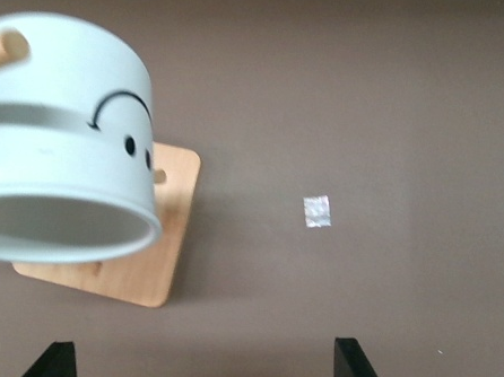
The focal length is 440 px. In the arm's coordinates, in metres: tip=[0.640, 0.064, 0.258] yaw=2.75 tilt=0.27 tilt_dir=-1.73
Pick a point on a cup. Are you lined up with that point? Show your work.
Cup: pixel (41, 146)
Spot straight below the gripper: (243, 295)
Error right in the image ~ -0.056 m
Error up in the image ~ 0.074 m
Image right, in the arm's axes = (cos(yaw), sin(yaw)) = (cos(2.75), sin(2.75)) = (-0.924, 0.382)
Image up, in the arm's axes = (-sin(yaw), cos(yaw)) = (-0.382, -0.924)
Move = error right * image right + error up * image up = -0.056 * (-0.924, 0.382) + 0.074 * (-0.382, -0.924) = (0.023, -0.090) m
Goal = tip + move = (0.640, 0.064) + (0.023, -0.090) = (0.663, -0.026) m
Distance to move = sqrt(0.023**2 + (-0.090)**2) = 0.093 m
Lined up (within 0.02 m)? 0.093 >= 0.02, so no
